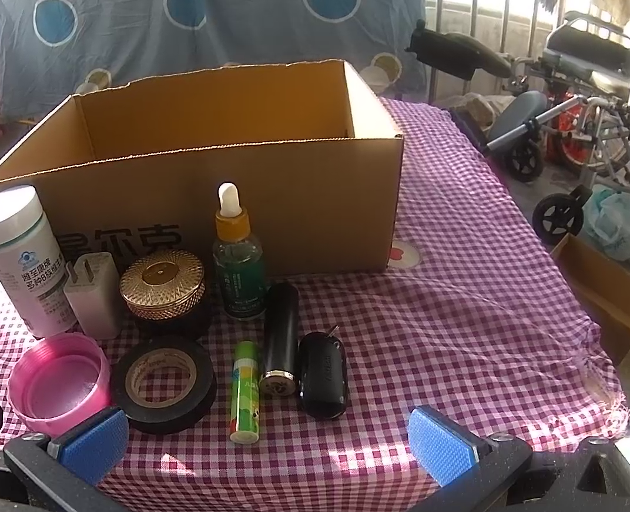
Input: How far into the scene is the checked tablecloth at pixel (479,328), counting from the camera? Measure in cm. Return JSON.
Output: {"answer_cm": 28.1}
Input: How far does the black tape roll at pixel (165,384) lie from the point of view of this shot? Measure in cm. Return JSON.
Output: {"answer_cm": 23.7}
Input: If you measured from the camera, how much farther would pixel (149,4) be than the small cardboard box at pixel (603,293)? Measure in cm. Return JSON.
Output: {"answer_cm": 36.4}
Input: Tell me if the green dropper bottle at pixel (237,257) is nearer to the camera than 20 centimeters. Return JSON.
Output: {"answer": false}
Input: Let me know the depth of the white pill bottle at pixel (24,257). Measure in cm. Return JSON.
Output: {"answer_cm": 23.1}
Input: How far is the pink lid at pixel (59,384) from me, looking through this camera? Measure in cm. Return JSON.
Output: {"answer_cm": 23.3}
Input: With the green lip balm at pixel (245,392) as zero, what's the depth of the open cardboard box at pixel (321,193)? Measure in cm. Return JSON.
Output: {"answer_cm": 5.2}
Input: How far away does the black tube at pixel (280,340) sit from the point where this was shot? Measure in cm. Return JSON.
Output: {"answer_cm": 25.1}
